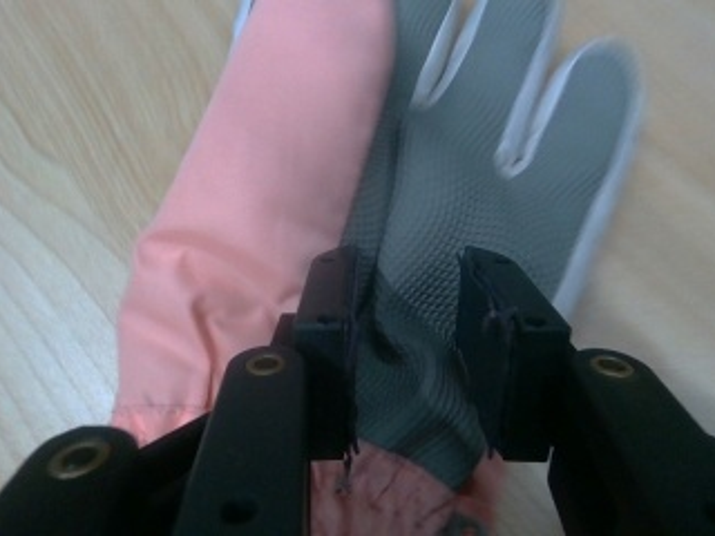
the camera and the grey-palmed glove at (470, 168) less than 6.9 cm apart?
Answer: No.
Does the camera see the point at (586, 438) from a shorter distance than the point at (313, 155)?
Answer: Yes.
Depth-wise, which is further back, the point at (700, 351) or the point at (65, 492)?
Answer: The point at (700, 351).
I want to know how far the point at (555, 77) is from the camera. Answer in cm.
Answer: 14.9 cm.
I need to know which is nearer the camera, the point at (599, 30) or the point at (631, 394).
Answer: The point at (631, 394).
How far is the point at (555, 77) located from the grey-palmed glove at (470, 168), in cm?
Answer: 4.9 cm.
